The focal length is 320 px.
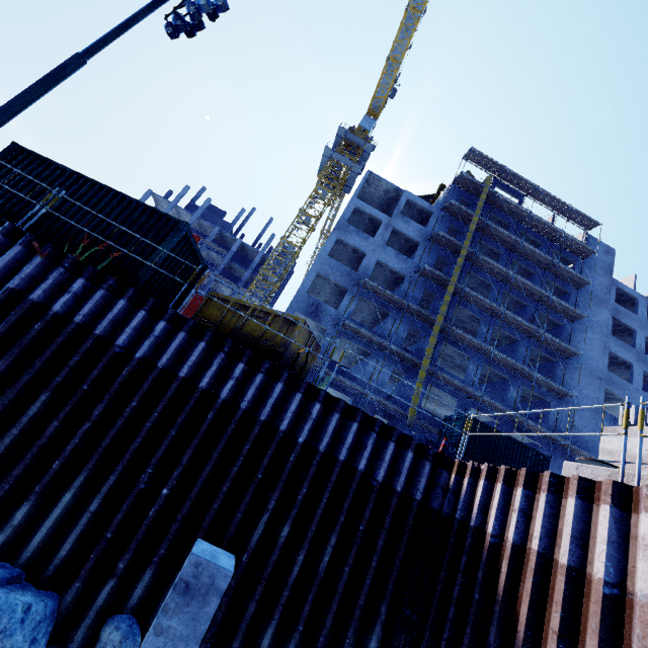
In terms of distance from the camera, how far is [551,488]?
5309 millimetres

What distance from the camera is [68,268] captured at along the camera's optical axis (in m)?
7.27

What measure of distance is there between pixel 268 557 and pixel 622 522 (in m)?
5.83

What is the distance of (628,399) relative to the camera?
5098 millimetres

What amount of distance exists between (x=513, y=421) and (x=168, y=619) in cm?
2849

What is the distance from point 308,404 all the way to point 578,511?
509 centimetres

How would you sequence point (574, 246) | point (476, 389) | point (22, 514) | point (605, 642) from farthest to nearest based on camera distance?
point (574, 246) → point (476, 389) → point (22, 514) → point (605, 642)

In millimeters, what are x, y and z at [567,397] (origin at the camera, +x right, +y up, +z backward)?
(21349, -6436, -28406)

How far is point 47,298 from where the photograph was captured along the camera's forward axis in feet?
23.1

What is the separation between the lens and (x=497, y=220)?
113 ft

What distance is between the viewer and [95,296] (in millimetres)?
7180

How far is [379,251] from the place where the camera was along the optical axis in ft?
94.0

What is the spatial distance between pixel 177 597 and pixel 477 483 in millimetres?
5937

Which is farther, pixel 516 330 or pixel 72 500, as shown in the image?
pixel 516 330

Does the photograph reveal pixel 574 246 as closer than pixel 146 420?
No

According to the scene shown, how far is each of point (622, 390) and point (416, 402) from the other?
2304cm

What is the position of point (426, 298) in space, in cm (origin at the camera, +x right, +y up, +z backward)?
(980, 246, -3089)

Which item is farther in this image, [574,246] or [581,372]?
[574,246]

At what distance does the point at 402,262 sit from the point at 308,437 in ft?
79.1

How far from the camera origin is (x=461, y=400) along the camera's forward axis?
1023 inches

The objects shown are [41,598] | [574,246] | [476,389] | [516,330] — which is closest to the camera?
[41,598]

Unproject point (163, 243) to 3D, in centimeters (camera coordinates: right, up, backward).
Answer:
(-444, 223, -896)

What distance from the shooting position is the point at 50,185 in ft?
30.7
